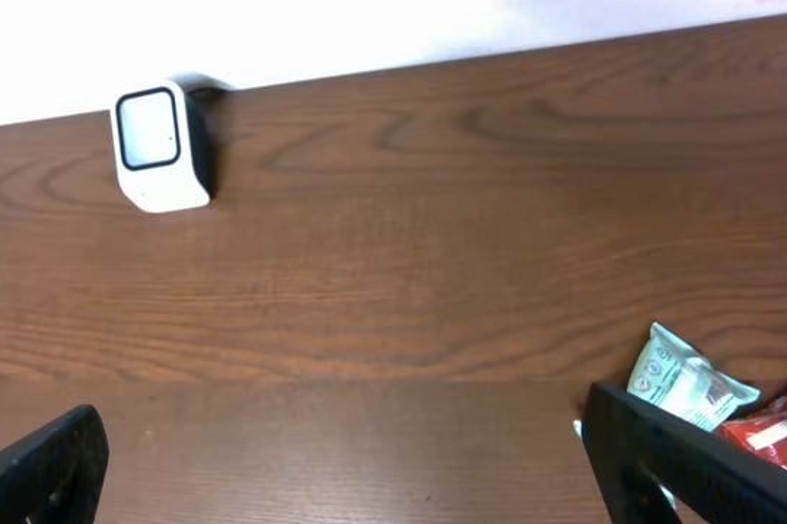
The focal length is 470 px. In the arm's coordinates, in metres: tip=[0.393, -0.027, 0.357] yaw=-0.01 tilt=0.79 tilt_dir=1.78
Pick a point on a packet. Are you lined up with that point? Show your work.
Packet: pixel (676, 380)
Going straight down, the gripper lands at: (417, 429)
Gap right in the image ~ 0.213 m
Gap up in the image ~ 0.039 m
Image right, in the arm's axes = (cos(yaw), sin(yaw)) = (cos(-0.01), sin(-0.01)) = (1.000, -0.010)
Image up, in the arm's axes = (-sin(yaw), cos(yaw)) = (0.010, 1.000)
Move = gap right * image right + gap up * image up = 0.213 * (1.000, -0.010) + 0.039 * (0.010, 1.000) = (0.213, 0.037) m
Goal = tip + move = (0.393, -0.027) + (0.213, 0.037) = (0.606, 0.010) m
Distance to move = sqrt(0.213**2 + 0.037**2) = 0.216 m
Lined up (within 0.02 m)? 0.216 >= 0.02, so no
